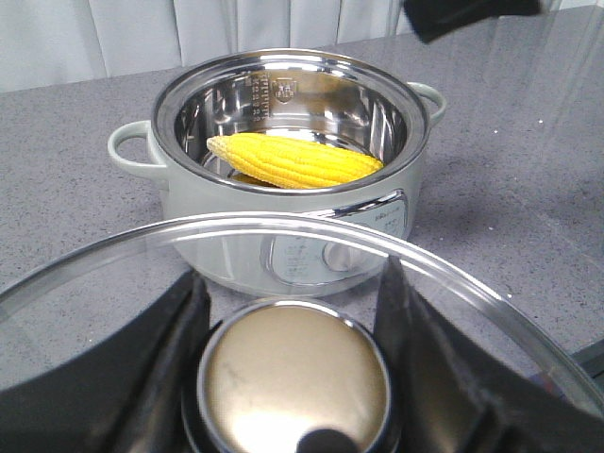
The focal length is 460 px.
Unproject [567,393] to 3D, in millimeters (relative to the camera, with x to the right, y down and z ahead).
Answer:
(85, 60, 149)

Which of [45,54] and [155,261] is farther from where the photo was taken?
[45,54]

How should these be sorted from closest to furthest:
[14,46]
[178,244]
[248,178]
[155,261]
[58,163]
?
[178,244] < [155,261] < [248,178] < [58,163] < [14,46]

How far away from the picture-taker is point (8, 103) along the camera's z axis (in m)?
0.647

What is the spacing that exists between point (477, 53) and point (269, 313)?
0.847m

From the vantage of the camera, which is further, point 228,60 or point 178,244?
point 228,60

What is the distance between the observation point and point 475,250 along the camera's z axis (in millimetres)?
463

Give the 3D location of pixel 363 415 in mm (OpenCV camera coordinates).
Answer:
(11, 39, 87)

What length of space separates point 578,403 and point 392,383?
0.087 metres

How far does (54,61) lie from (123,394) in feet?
2.374

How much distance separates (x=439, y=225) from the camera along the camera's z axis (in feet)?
1.603

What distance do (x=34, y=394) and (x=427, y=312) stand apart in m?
0.072

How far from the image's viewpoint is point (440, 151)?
59.4 centimetres

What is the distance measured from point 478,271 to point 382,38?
22.47 inches

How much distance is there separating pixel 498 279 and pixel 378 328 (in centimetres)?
35.6

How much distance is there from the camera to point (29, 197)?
0.503 meters

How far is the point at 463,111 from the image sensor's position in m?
0.673

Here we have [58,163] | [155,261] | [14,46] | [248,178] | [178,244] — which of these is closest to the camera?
[178,244]

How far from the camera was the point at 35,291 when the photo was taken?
0.501 ft

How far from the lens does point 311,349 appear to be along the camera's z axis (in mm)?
97

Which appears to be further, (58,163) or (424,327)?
(58,163)

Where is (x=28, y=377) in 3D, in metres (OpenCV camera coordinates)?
(-0.197, 0.124, 0.335)

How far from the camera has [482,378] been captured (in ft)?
0.246
